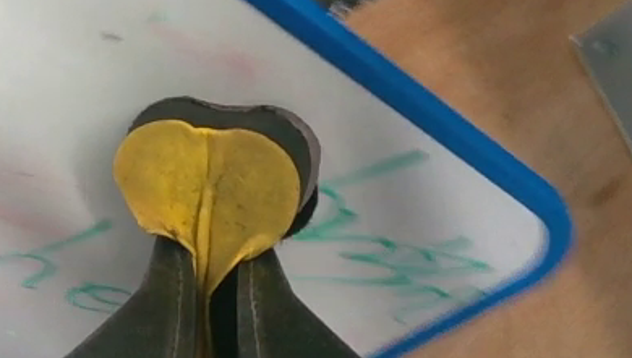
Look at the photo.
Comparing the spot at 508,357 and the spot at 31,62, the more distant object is the spot at 508,357.
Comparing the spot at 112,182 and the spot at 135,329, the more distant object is the spot at 112,182.
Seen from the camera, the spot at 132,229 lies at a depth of 15.7 centimetres.
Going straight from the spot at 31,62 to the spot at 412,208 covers 8.2 centimetres.
